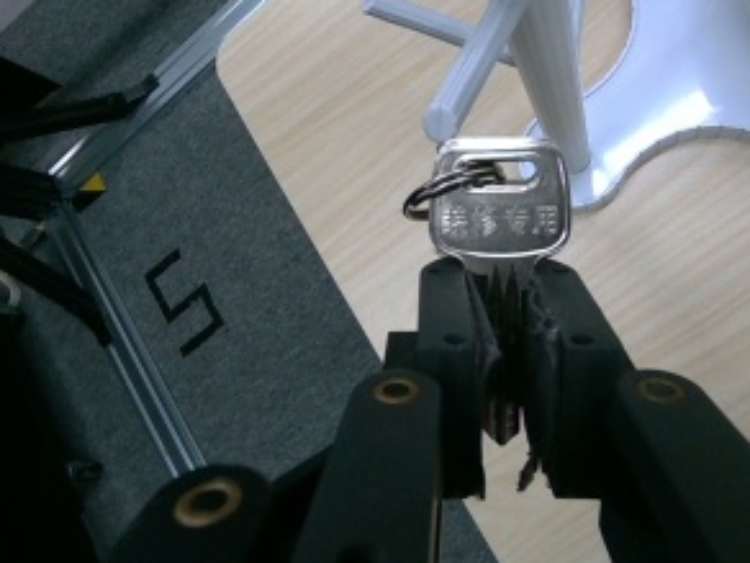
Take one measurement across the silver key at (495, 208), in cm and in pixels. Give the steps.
Actual size ≈ 2.7 cm
Edges: (432, 208), (568, 208)
Size in the image = 568 − 432 = 136 px
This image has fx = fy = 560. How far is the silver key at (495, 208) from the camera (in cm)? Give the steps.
Depth = focal length × actual size / size in the image = 560 × 2.7 / 136 = 11.1 cm
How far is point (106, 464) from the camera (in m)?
1.121
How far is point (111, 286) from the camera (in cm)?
115.4
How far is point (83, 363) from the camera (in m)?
1.161
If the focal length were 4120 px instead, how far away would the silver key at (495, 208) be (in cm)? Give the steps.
Depth = focal length × actual size / size in the image = 4120 × 2.7 / 136 = 81.8 cm
